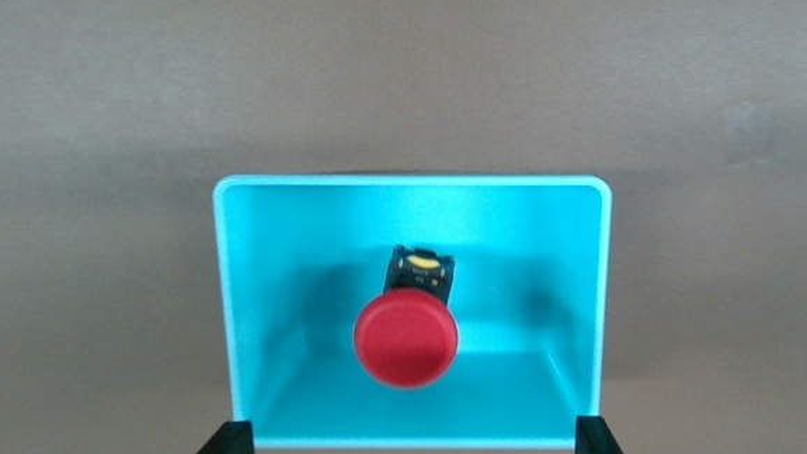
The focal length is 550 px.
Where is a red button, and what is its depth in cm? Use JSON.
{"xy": [406, 332], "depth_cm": 19.6}
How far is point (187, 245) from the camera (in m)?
0.27
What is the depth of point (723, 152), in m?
0.26
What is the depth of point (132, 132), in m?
0.26
